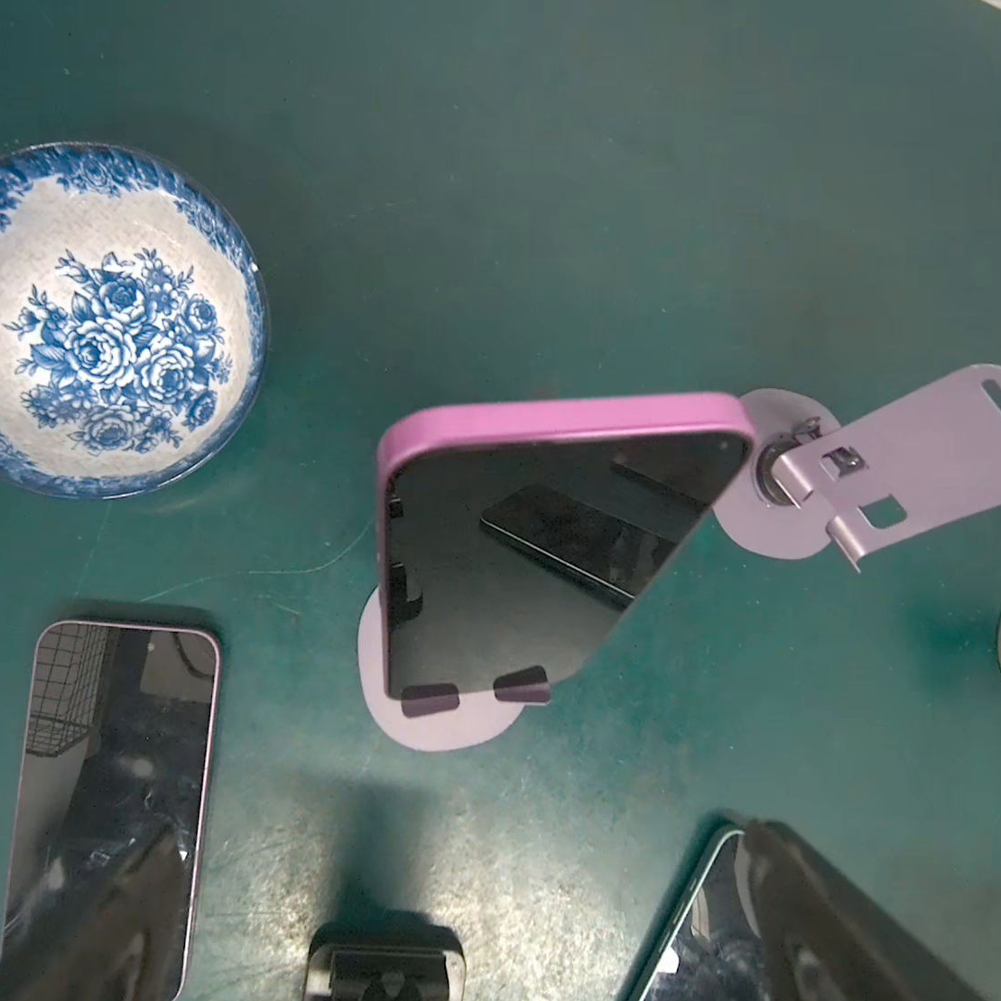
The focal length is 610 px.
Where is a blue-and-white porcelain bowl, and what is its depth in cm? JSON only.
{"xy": [84, 301], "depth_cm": 25.0}
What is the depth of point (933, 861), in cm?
32.5
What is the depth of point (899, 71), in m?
0.348
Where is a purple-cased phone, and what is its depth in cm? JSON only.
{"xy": [450, 429], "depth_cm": 9.8}
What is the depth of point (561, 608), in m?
0.164
